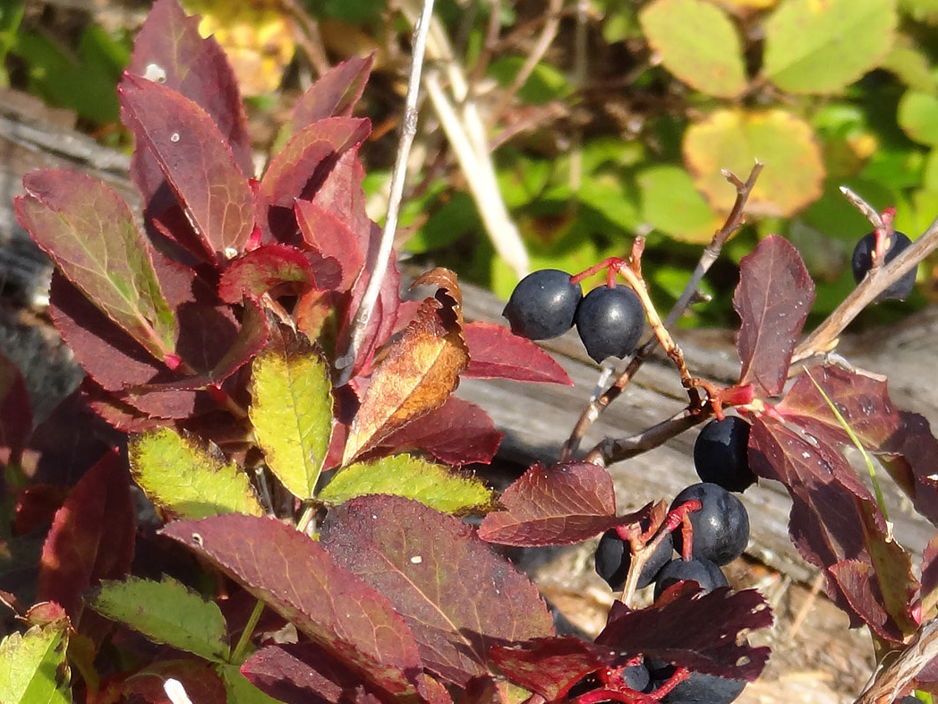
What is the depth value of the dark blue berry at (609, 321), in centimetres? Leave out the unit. 18.0
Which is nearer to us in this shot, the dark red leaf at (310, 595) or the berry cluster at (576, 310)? dark red leaf
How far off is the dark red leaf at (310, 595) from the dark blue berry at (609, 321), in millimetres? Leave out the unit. 56
